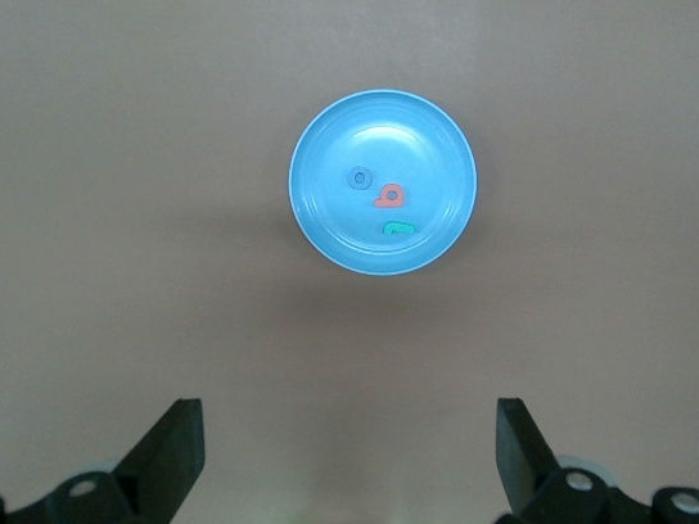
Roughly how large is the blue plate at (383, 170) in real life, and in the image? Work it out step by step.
Real size ≈ 19.7 cm
Opposite edges: (289, 182), (476, 182)
Apparent size = 476 - 289 = 187 px
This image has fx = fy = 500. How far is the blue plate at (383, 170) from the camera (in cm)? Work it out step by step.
Depth = focal length × real size / apparent size = 500 × 19.7 / 187 = 52.7 cm
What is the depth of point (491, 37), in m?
0.520
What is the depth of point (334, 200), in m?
0.545
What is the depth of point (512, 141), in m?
0.543
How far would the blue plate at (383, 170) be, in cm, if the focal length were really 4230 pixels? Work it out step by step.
Depth = focal length × real size / apparent size = 4230 × 19.7 / 187 = 445.6 cm
